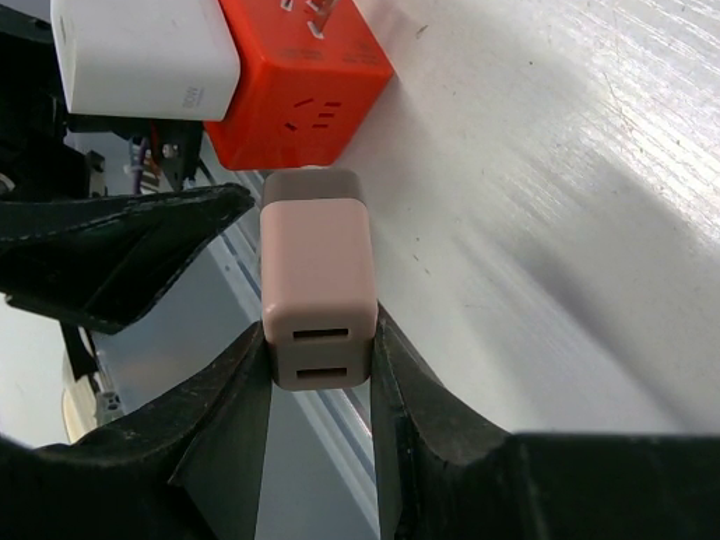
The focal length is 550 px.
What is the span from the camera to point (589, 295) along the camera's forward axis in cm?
17.0

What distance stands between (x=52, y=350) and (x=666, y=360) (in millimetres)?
2822

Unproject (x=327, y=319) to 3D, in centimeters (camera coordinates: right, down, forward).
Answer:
(-0.7, 1.1, 12.1)

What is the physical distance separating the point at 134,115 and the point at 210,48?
0.122 feet

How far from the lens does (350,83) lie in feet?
0.706

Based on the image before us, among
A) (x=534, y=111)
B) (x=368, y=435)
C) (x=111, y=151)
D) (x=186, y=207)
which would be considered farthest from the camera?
(x=111, y=151)

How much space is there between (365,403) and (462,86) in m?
0.157

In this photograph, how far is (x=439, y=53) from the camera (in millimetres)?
203

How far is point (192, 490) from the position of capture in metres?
0.066

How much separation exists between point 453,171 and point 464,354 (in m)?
0.071

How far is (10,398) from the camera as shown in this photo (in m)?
2.344

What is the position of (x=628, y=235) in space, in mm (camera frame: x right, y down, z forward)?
(76, -10, 158)

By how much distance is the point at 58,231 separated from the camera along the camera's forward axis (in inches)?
7.29

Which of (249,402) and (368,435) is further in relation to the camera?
(368,435)

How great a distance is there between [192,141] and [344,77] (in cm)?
20.9

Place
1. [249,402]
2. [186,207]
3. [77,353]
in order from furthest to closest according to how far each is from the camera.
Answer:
[77,353], [186,207], [249,402]

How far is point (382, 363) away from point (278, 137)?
0.456 feet

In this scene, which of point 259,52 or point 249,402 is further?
point 259,52

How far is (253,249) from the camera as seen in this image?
34.7 centimetres

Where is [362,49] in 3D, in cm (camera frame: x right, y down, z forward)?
(0.1, -8.9, 22.0)

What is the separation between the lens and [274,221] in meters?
0.131

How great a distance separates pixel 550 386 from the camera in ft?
0.613

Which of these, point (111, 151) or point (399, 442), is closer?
point (399, 442)
